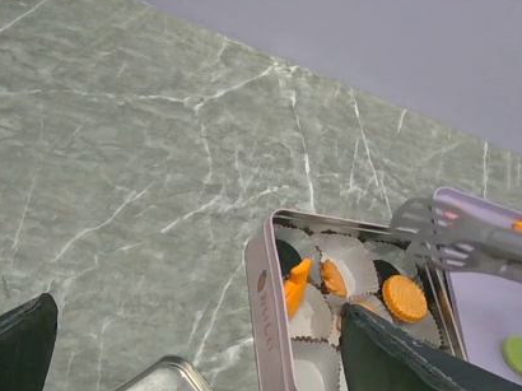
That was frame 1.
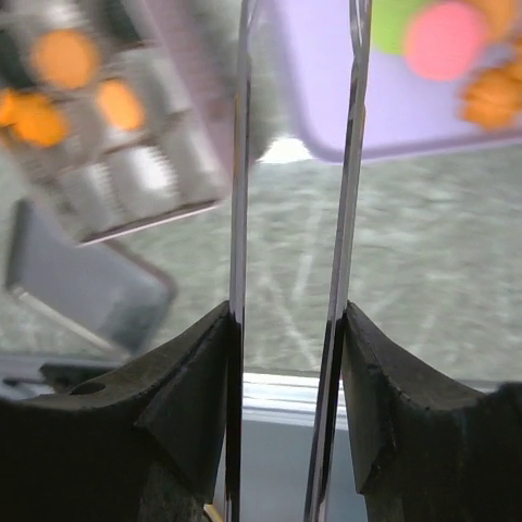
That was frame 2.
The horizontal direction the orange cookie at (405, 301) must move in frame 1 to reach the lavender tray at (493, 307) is right.
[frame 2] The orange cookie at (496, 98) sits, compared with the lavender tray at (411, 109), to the right in the photo.
